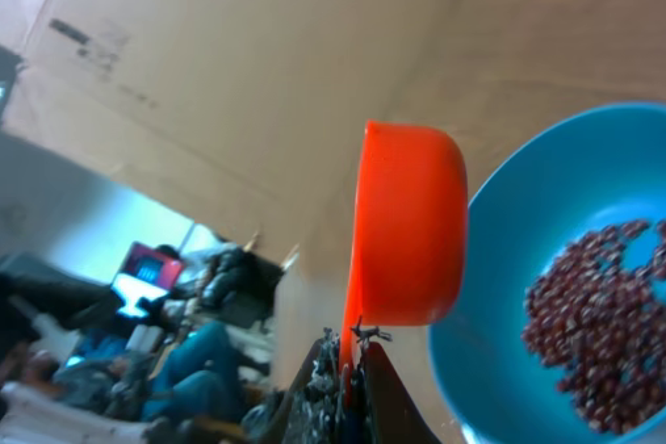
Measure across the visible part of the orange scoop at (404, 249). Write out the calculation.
Actual size ≈ 2.9 cm
Opposite edges: (352, 244), (463, 256)
Apparent size = √((463 - 352)² + (256 - 244)²) = 112 px
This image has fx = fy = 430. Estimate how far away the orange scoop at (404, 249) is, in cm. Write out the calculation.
Distance = focal length × actual size / apparent size = 430 × 2.9 / 112 = 11.1 cm
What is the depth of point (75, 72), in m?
0.866
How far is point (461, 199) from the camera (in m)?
0.111
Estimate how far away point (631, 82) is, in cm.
35.2
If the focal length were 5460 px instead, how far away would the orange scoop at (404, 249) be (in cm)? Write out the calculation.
Distance = focal length × actual size / apparent size = 5460 × 2.9 / 112 = 141.4 cm
